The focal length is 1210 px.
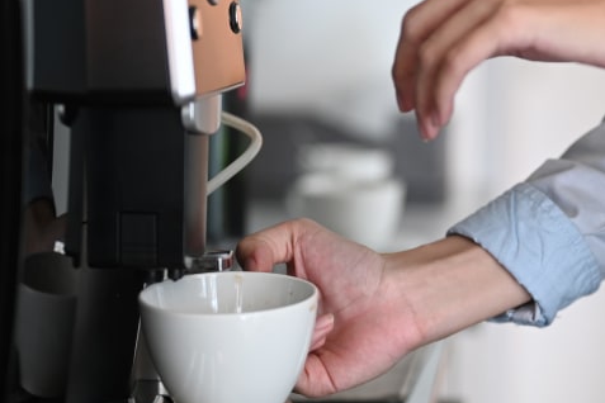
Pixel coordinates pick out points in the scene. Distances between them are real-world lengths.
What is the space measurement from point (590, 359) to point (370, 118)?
0.81 metres

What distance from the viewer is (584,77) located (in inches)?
109

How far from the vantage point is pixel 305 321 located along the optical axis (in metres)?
0.67

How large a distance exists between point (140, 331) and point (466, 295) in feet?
0.76

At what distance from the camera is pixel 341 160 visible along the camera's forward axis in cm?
213

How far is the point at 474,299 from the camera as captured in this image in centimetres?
86

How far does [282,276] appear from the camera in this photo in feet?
2.38

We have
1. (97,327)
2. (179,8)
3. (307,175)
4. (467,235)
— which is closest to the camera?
(179,8)

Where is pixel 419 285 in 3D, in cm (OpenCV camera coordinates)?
(8, 6, 85)

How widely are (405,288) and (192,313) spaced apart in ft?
0.79

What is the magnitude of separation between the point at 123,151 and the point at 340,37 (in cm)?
200

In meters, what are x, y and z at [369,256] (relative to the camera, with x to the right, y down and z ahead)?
(0.05, 0.04, 0.85)

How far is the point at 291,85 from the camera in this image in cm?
266

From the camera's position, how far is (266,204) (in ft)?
7.97

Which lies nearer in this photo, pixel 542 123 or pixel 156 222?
pixel 156 222

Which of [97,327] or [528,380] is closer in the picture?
[97,327]

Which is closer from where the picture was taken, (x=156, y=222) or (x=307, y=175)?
(x=156, y=222)

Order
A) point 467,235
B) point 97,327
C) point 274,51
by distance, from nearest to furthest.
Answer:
1. point 97,327
2. point 467,235
3. point 274,51

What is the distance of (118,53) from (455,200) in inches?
70.8

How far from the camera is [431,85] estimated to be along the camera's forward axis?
0.63m

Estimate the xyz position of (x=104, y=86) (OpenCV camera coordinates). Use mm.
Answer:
(-100, -58, 623)

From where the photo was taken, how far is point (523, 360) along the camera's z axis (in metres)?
2.88

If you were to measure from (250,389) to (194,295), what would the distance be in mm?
85
